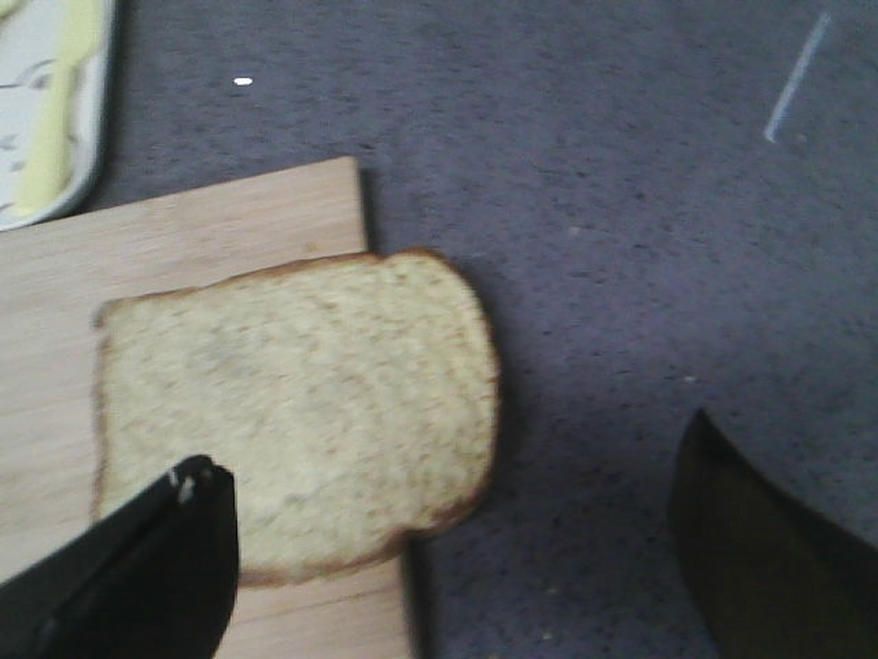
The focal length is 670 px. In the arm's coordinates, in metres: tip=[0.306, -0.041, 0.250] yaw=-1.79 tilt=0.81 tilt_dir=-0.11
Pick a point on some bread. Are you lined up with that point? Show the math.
Bread: at (334, 380)
Where the gripper would land if lowered vertically: (500, 569)
Gap right in the image: about -0.055 m
Gap up in the image: about 0.064 m
Image right, in the arm's axes = (cos(yaw), sin(yaw)) = (cos(-1.79), sin(-1.79)) = (-0.217, -0.976)
Image up, in the arm's axes = (-sin(yaw), cos(yaw)) = (0.976, -0.217)
Move = gap right * image right + gap up * image up = -0.055 * (-0.217, -0.976) + 0.064 * (0.976, -0.217) = (0.074, 0.040) m
New position = tip + move = (0.306, -0.041) + (0.074, 0.040) = (0.380, -0.001) m
Length of the move = sqrt(0.074^2 + 0.040^2) = 0.084 m
Lined up (within 0.02 m)? 0.084 >= 0.02, so no
